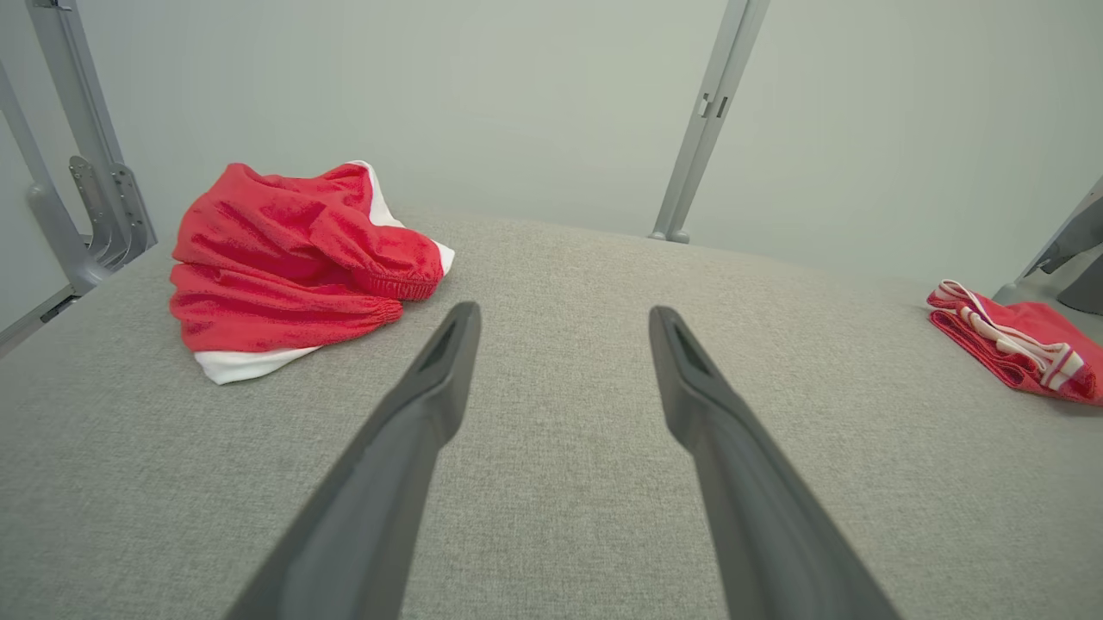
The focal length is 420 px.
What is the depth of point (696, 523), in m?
0.213
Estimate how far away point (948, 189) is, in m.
0.796
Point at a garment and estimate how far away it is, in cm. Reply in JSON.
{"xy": [300, 269], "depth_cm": 26.5}
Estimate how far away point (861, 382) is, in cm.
31.7
